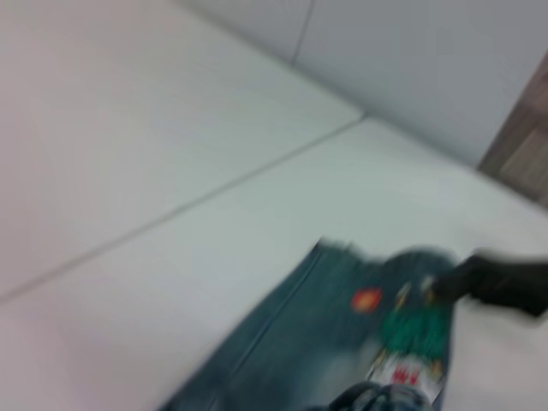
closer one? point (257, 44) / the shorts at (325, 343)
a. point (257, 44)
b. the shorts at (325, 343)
b
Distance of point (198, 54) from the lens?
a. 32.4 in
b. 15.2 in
a
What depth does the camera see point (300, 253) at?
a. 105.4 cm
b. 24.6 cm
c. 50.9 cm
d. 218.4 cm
c
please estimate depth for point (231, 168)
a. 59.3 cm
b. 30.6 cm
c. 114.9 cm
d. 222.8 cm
a
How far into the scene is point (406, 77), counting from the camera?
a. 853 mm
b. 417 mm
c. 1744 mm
a
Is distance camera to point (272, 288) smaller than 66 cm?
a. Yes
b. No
a
